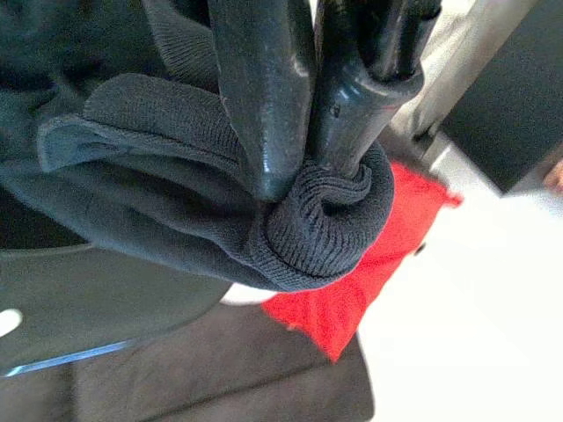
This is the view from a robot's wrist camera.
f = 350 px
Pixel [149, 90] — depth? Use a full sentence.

Relative to the camera, pixel [149, 90] sits at a depth of 0.098 metres.

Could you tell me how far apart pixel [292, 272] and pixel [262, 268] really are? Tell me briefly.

distance from pixel [292, 272] to pixel [262, 268] is roughly 0.008 metres

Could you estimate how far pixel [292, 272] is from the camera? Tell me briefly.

Looking through the camera, pixel [292, 272] is about 0.077 metres away.

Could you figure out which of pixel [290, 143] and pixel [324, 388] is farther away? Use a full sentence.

Between pixel [290, 143] and pixel [324, 388], the greater distance from the camera belongs to pixel [324, 388].

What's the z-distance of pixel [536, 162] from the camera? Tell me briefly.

Along the camera's viewing axis, pixel [536, 162] is 0.909 metres out.

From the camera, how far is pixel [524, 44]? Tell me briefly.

The picture puts pixel [524, 44] at a depth of 0.894 metres.

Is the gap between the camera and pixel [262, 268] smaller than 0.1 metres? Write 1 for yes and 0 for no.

1

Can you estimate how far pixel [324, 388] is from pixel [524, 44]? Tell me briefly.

The estimated distance from pixel [324, 388] to pixel [524, 44] is 1.039 metres.

